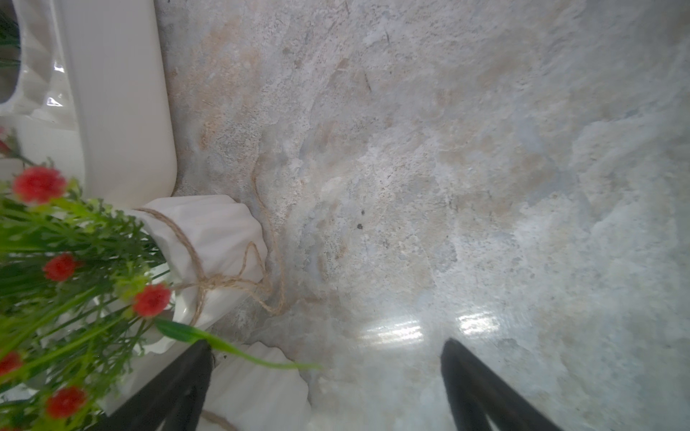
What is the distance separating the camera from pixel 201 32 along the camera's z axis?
212 mm

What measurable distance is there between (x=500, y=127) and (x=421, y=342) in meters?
0.154

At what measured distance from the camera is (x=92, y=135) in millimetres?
159

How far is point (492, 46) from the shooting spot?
0.152 m

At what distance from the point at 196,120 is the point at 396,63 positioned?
0.590 ft

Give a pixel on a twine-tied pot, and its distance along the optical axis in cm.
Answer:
(216, 239), 16.6 cm

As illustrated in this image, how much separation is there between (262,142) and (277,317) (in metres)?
0.148

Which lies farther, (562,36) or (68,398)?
(562,36)

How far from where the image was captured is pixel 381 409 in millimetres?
206

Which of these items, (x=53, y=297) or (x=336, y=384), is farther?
(x=336, y=384)

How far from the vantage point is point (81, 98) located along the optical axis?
15.5 cm

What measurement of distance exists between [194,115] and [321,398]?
0.886 feet

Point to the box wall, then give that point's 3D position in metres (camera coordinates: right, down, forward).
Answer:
(123, 112), at (-0.153, -0.071, 0.178)

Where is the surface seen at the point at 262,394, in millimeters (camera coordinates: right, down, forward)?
(-53, 129, 188)

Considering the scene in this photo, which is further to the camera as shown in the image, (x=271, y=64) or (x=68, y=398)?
(x=271, y=64)

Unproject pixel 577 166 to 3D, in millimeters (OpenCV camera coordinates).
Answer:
(150, -28, 147)

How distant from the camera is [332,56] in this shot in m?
0.182

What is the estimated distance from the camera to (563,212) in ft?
0.498

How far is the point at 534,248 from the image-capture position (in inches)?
6.25
